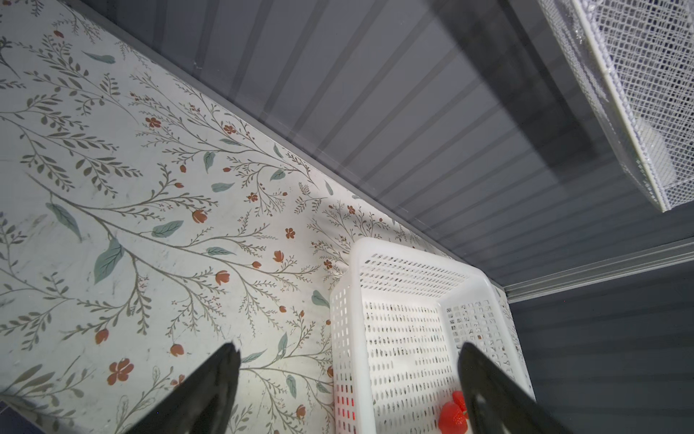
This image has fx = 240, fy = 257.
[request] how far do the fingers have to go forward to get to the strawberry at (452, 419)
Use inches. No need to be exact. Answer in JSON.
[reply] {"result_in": 5}
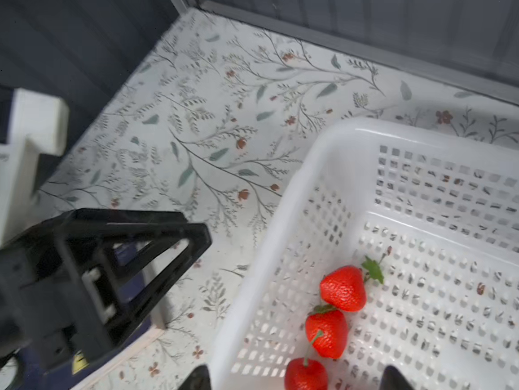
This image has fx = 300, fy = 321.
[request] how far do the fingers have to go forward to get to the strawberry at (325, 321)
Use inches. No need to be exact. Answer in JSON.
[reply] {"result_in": 5}
